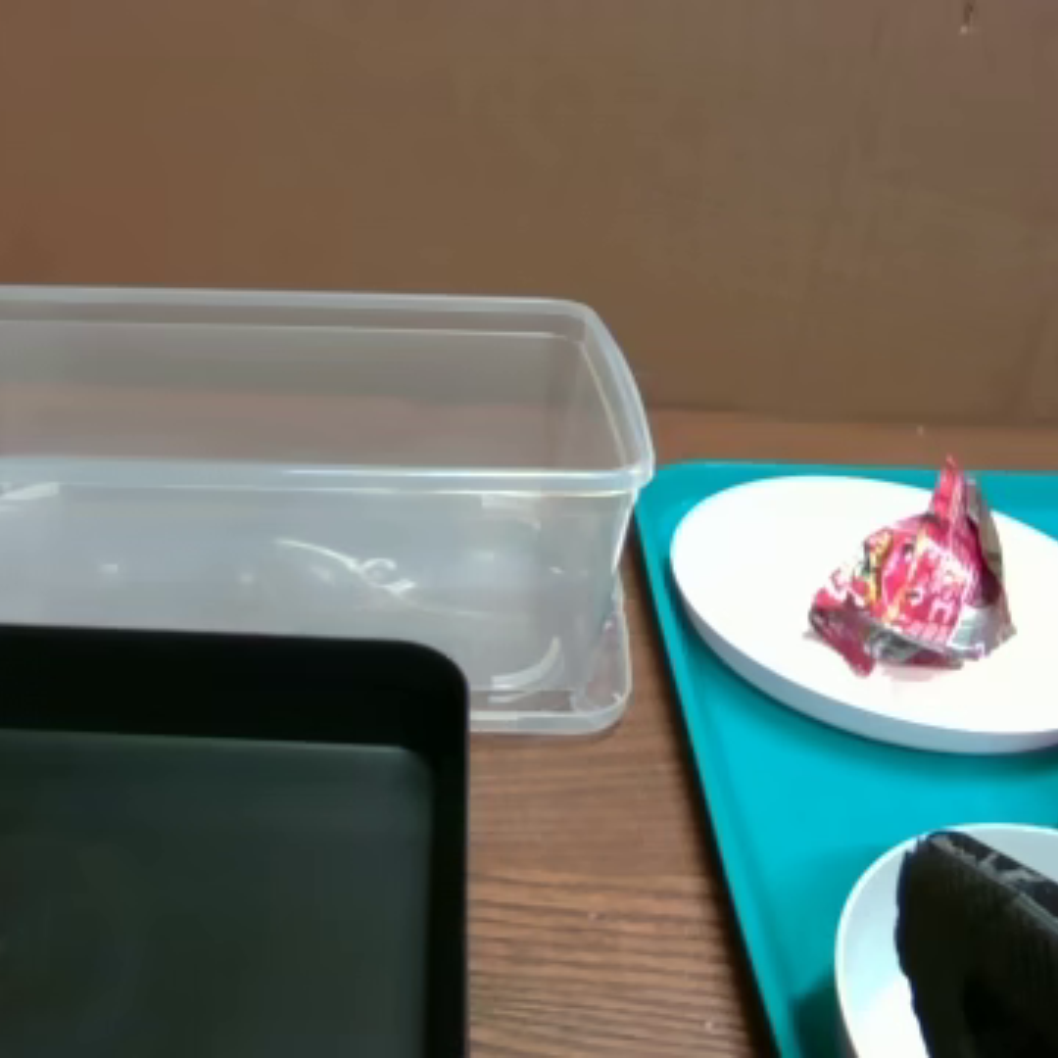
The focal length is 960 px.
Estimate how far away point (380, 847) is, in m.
0.298
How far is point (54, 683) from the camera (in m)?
0.330
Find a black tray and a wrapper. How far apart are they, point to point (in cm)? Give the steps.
Black tray: pixel (10, 824), depth ≈ 30.1 cm
Wrapper: pixel (927, 568), depth ≈ 36.2 cm
Offset across the image ≈ 33.1 cm
Depth offset = 36.2 − 30.1 = 6.1 cm
Straight-line distance = √(offset across the image² + depth offset²) = √(33.1² + 6.1²) = 33.7 cm
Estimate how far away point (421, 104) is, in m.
0.533
